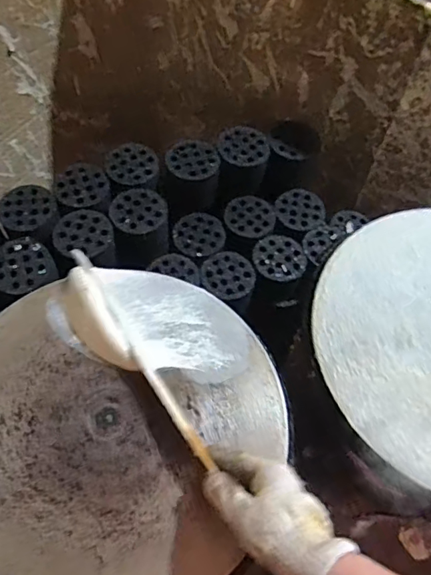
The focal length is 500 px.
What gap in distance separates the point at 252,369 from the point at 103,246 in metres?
0.387

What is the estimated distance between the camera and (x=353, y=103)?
1009 millimetres

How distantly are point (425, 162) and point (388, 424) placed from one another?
0.917 metres

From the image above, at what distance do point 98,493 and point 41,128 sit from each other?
1.042 meters

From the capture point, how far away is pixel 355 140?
3.569 feet

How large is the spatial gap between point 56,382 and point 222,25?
822 mm

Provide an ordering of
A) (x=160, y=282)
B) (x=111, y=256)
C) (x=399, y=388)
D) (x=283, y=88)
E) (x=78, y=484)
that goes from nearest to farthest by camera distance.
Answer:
(x=78, y=484)
(x=399, y=388)
(x=160, y=282)
(x=111, y=256)
(x=283, y=88)

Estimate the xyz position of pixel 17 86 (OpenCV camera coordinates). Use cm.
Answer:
(-45.5, -46.1, 115.9)

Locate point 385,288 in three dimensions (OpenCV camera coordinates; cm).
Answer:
(21.5, 0.2, 64.3)

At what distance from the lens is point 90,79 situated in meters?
1.286

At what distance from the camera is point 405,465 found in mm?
545

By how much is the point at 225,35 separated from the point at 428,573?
133.8cm

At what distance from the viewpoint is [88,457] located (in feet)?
1.723

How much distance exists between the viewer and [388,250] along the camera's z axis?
0.676 metres

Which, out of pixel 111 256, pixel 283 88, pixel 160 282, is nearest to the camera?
pixel 160 282

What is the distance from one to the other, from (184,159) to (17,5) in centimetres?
49.0

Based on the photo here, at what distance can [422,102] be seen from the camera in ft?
3.928

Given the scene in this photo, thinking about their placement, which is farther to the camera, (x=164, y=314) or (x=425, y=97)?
(x=425, y=97)

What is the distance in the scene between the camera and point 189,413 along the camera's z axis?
0.551 m

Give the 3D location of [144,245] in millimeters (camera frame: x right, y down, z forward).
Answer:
(-130, -76, 917)

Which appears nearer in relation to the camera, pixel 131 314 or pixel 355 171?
pixel 131 314

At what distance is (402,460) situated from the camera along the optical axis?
54.7cm

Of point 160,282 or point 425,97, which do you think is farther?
point 425,97
